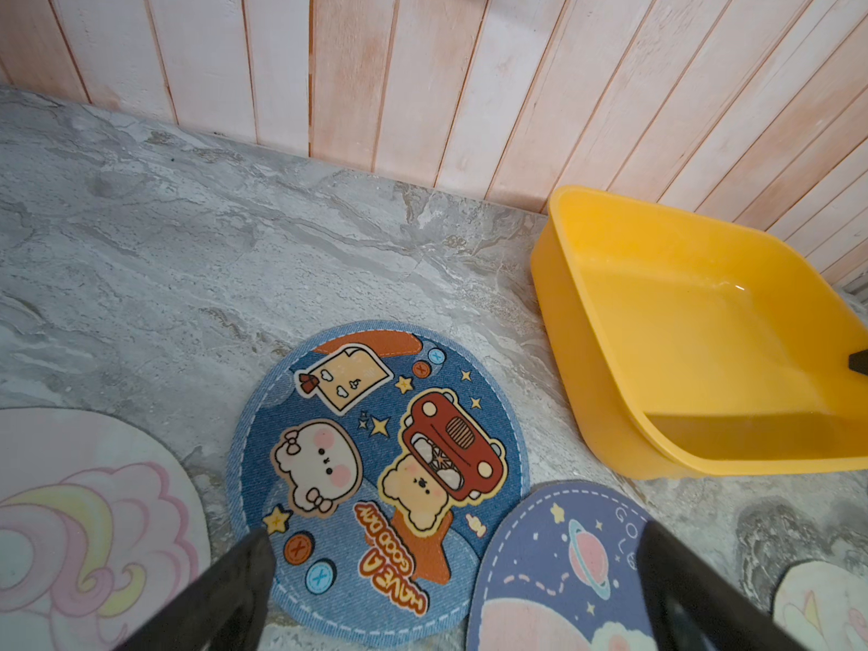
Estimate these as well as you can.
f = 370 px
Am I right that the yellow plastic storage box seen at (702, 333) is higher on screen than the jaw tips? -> yes
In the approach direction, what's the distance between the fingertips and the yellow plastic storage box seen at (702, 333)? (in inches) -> 11.2 in
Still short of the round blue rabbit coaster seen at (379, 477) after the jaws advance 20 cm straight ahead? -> no
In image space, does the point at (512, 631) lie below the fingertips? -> yes
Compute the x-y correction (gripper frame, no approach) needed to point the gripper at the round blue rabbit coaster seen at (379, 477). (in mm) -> left by 45 mm; down by 83 mm
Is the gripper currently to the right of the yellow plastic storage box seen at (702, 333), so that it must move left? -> no
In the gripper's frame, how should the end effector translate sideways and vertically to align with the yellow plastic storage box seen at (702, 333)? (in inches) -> right by 10.3 in; down by 3.6 in
